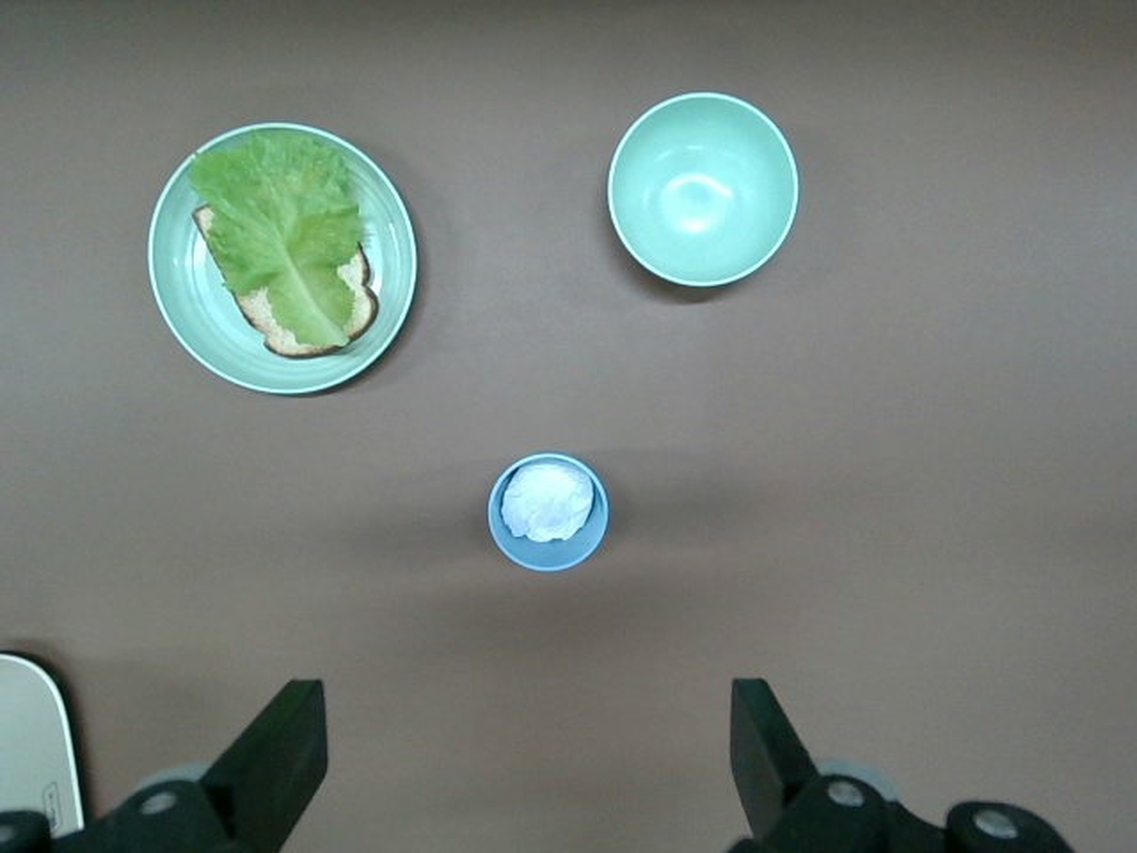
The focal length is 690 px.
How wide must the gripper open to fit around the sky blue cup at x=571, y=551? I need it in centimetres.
8.6
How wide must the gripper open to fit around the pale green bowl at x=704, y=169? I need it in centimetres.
13.4
